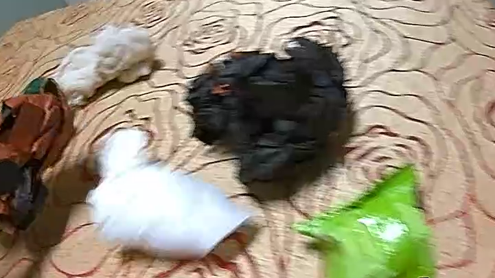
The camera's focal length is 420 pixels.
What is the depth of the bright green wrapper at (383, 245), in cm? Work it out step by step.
Actual span: about 4.7 cm
Edge pixels: (327, 276), (426, 223)
Span in pixels = sqrt((426 - 327)^2 + (276 - 223)^2) = 112 px
Distance = focal length * actual span / span in pixels = 420 * 4.7 / 112 = 17.6 cm
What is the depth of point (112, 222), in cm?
18.5
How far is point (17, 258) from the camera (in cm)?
21.5
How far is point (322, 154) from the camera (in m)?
0.234
